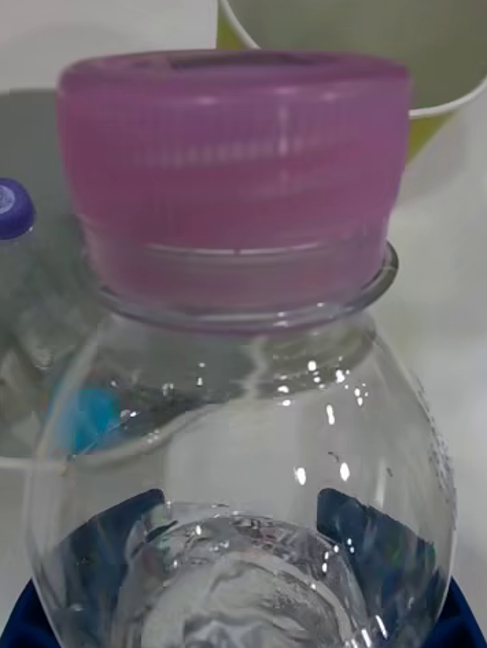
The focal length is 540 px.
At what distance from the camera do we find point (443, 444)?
504 mm

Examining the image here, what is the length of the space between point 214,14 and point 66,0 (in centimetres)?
16.6

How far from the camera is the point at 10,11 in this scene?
23.12 inches

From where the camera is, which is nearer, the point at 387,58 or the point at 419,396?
the point at 387,58

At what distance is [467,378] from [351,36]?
33.6 cm

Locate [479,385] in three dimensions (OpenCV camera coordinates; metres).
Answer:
(0.237, 0.062, 0.535)

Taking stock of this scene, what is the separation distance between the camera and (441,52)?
1.378ft

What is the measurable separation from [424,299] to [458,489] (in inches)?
7.61

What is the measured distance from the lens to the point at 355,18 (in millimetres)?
460

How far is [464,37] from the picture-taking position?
1.319ft

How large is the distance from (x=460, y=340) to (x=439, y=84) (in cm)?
25.1

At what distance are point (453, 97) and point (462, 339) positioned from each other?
25.0cm

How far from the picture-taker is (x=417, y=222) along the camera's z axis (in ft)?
1.957

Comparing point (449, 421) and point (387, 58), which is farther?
point (449, 421)

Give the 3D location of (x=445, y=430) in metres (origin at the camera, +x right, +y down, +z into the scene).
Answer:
(0.193, 0.103, 0.510)

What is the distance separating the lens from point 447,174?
0.630m

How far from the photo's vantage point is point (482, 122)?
67.1 centimetres

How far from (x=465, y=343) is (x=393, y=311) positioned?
83 millimetres

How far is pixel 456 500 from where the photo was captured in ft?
1.587

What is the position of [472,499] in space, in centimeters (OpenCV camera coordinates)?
(21.3, 16.3, 49.0)
